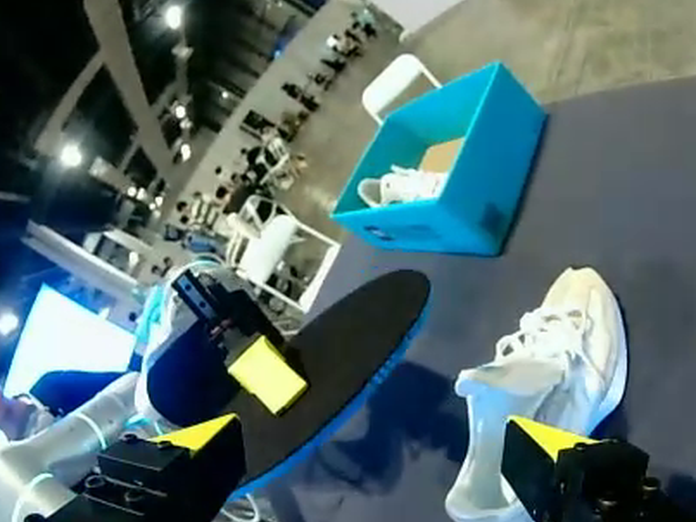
deeper of the spot at (527, 89) and the spot at (118, 89) = The spot at (118, 89)
line length the spot at (527, 89) to the spot at (513, 306) = 219 centimetres
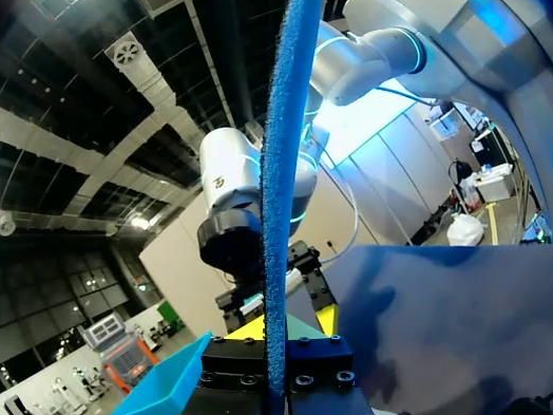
deeper of the insole at (280, 183) and the spot at (253, 88) = The spot at (253, 88)
line length the insole at (280, 183) to the spot at (184, 188) = 852 centimetres
